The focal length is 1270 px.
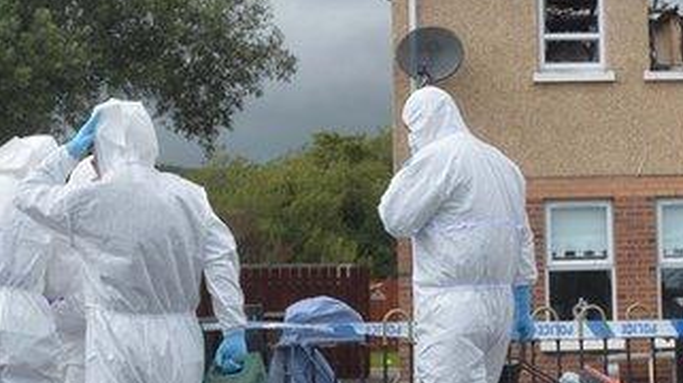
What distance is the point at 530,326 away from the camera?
20.8 ft

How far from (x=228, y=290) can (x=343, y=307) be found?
1214 mm

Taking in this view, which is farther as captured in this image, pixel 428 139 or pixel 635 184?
pixel 635 184

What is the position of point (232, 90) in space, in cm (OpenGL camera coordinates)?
(-183, 171, -2175)

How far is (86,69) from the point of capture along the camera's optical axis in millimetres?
18542

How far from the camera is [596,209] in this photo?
594 inches

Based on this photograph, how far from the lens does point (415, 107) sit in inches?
240

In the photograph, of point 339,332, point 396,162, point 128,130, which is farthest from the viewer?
point 396,162

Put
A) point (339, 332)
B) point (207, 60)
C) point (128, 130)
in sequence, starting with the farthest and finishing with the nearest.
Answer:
1. point (207, 60)
2. point (339, 332)
3. point (128, 130)

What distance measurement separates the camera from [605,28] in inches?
596

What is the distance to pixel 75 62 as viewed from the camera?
1796 cm

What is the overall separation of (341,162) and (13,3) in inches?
1404

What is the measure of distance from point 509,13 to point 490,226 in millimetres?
9718

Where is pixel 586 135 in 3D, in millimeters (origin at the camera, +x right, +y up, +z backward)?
(2931, 677, -15033)

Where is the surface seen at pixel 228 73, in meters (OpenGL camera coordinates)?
(-1.88, 1.98, -21.57)

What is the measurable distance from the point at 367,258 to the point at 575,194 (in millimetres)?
33126

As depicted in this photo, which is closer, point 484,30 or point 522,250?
point 522,250

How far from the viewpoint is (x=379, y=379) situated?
19.1 metres

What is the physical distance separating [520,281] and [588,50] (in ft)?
31.7

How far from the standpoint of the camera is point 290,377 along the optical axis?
6.91 metres

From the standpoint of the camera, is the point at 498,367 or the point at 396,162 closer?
the point at 498,367

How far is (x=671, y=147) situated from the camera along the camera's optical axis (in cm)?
1499

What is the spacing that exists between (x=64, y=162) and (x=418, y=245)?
63.7 inches
